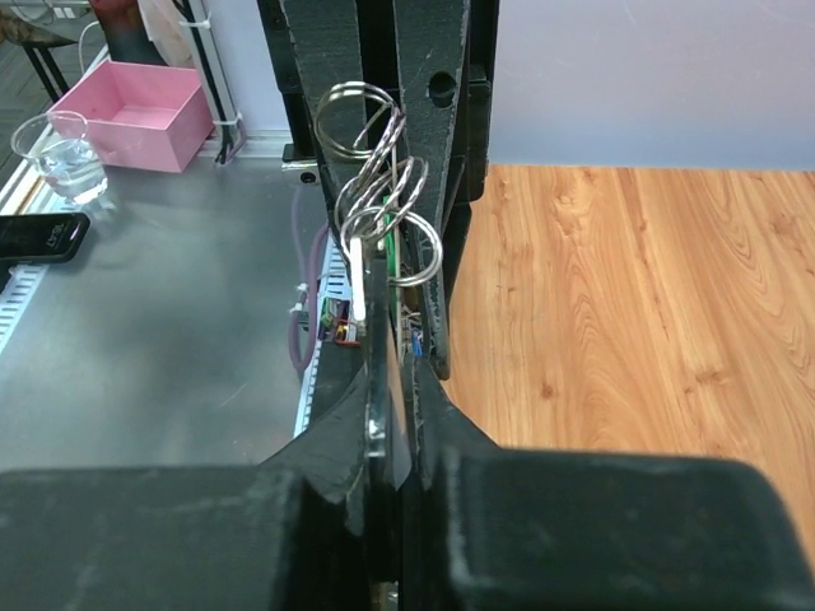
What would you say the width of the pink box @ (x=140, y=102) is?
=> 21 cm
